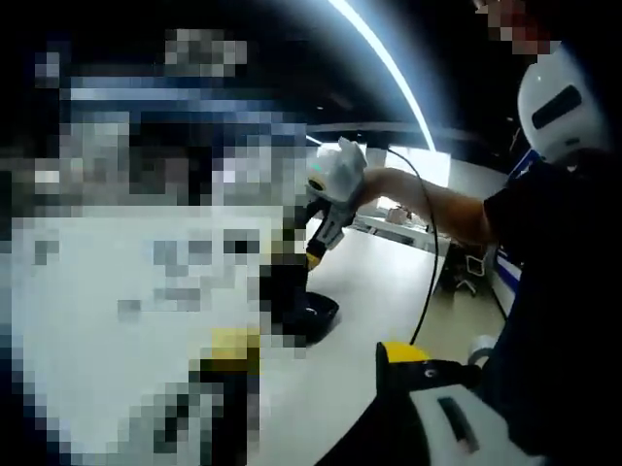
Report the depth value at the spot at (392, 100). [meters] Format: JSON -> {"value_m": 2.69}
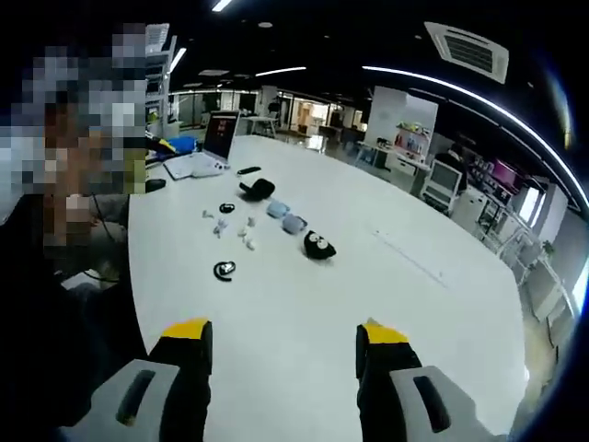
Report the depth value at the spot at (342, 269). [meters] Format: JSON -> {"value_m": 0.38}
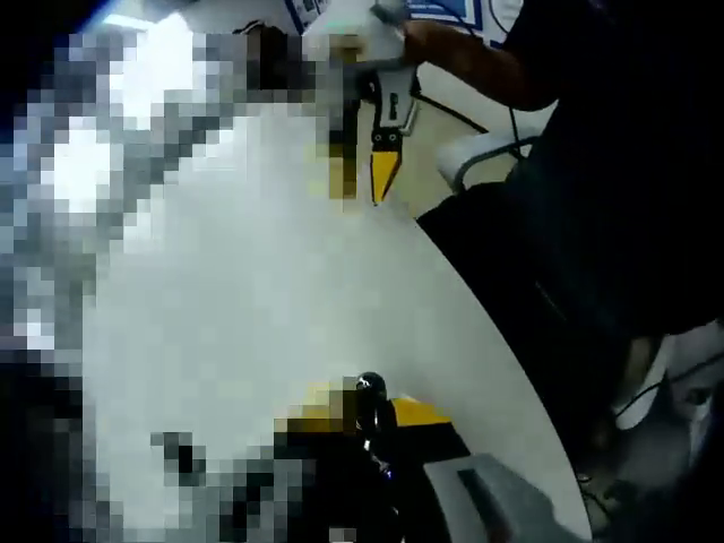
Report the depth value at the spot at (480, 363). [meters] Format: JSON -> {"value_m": 0.16}
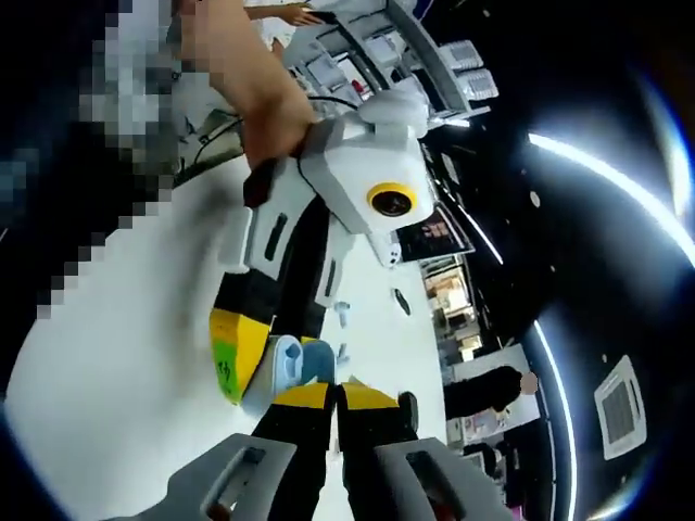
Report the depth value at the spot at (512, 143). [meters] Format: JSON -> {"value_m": 2.05}
